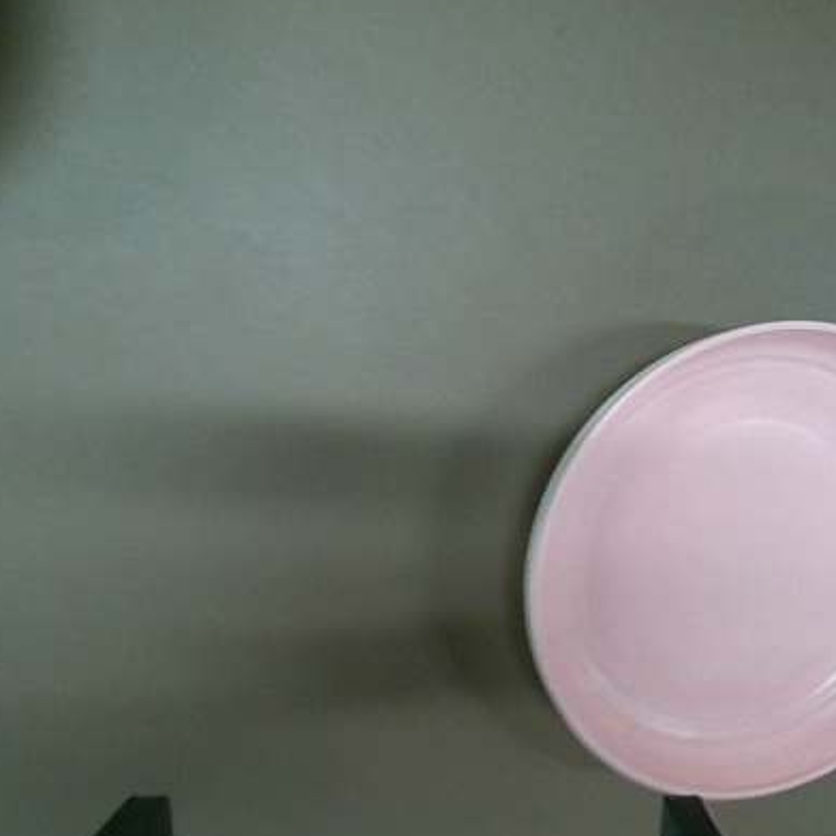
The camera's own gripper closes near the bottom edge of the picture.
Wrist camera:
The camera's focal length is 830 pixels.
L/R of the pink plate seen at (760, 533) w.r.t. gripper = right
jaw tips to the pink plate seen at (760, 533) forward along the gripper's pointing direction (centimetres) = 18.5
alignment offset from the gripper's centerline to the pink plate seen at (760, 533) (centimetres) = 13.1 to the right, 3.3 up
